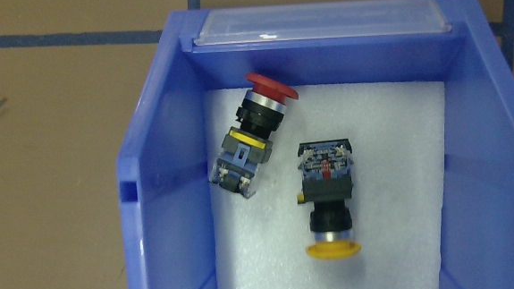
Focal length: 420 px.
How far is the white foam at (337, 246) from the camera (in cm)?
32.0
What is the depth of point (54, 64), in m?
0.33
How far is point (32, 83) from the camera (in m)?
0.34
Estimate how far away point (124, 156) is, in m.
0.22
